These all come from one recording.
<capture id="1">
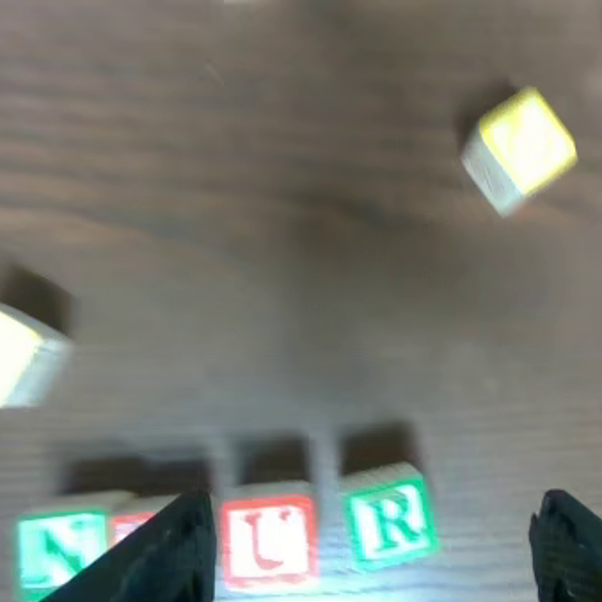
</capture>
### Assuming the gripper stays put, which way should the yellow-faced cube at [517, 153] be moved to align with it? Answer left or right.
Left

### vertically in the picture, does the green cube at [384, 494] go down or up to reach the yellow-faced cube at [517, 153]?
Up

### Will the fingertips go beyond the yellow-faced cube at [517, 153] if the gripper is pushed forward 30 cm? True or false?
True

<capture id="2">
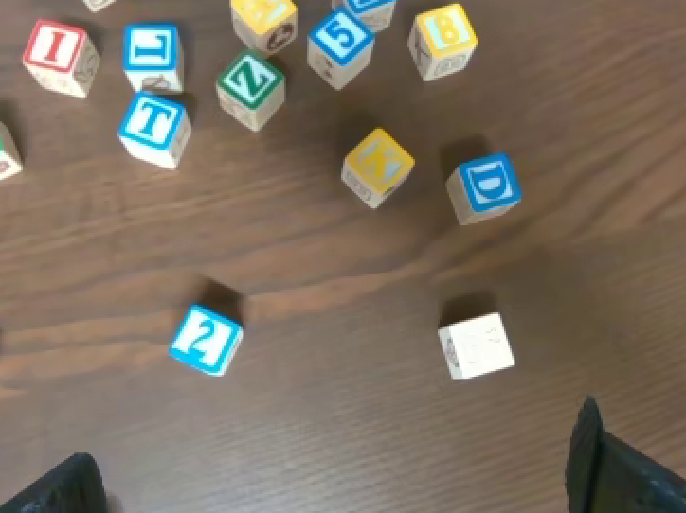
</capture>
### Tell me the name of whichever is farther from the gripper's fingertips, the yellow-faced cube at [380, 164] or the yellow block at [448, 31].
The yellow block

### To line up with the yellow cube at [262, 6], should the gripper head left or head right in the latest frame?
Left

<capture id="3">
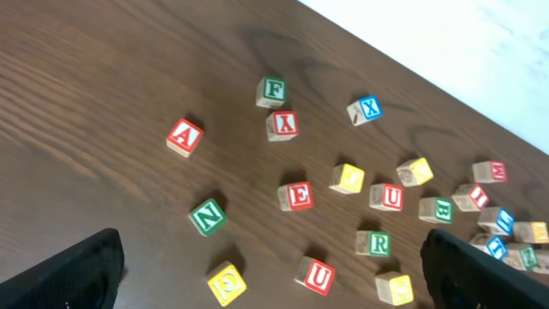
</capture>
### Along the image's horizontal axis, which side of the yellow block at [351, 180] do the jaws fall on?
Left

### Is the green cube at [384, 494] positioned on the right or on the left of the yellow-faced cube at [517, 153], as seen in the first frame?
Left

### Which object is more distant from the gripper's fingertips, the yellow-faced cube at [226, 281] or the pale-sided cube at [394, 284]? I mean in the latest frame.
The pale-sided cube

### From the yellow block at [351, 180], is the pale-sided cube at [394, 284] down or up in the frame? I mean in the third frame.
Down

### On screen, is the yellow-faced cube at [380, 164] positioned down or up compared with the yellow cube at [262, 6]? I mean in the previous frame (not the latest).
Down

